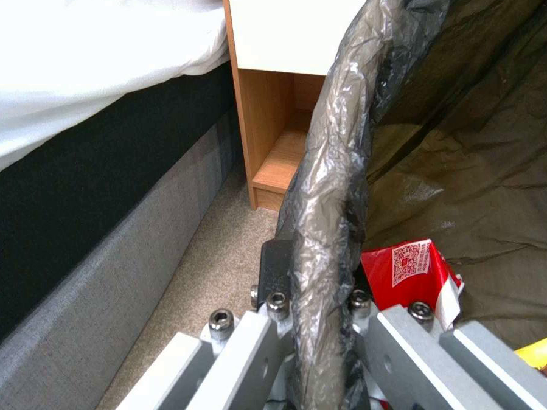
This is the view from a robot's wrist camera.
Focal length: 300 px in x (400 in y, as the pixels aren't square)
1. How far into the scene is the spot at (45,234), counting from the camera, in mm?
332 mm
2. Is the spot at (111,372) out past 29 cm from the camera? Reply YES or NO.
YES
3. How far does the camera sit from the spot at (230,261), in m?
0.596 m
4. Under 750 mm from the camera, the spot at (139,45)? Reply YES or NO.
YES
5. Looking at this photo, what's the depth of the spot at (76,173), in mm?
348 mm
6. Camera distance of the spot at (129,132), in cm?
40.3 cm
